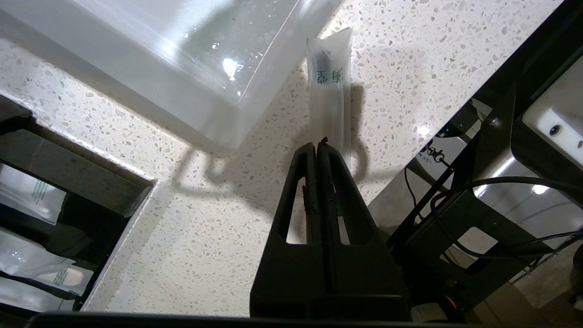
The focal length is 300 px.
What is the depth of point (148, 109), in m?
0.240
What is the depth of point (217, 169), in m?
0.264
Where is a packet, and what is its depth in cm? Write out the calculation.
Pixel: (328, 95)
Edges: (309, 96), (350, 97)
Size in the image = √((350 - 309)² + (97 - 96)²) = 41 px
True size ≈ 3.2 cm
Depth = focal length × true size / size in the image = 300 × 3.2 / 41 = 23.4 cm
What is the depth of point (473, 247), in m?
0.342
